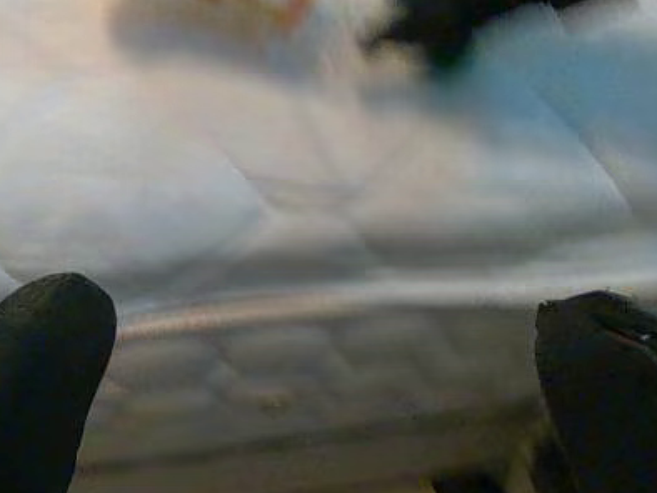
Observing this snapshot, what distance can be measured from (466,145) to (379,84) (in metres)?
0.050

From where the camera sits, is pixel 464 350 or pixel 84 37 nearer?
pixel 84 37

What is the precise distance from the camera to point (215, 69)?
0.323m

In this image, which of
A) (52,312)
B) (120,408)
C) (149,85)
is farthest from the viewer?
(120,408)

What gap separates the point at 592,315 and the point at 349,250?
0.794 feet

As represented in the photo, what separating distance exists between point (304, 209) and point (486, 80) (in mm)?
108

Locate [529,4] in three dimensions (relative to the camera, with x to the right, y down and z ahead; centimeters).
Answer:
(7.9, -9.6, 27.9)

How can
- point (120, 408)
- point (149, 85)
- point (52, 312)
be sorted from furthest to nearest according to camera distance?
point (120, 408)
point (149, 85)
point (52, 312)

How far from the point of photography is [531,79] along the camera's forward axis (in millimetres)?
341

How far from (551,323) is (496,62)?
0.875 ft

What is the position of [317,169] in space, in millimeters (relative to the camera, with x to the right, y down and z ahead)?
(-5, -36, 320)

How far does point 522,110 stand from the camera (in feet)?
1.107

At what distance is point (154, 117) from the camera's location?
0.312 meters

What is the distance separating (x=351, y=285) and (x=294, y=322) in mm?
37

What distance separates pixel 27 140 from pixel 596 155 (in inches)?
10.63

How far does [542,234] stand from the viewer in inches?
13.71

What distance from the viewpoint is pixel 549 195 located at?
34.0 centimetres

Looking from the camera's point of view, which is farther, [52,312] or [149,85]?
[149,85]

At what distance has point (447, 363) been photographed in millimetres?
446

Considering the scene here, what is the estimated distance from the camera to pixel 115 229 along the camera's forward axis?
0.307m

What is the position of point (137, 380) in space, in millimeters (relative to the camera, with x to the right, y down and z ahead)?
(-108, 76, 377)

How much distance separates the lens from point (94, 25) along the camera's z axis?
0.326m

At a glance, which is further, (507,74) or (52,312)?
(507,74)
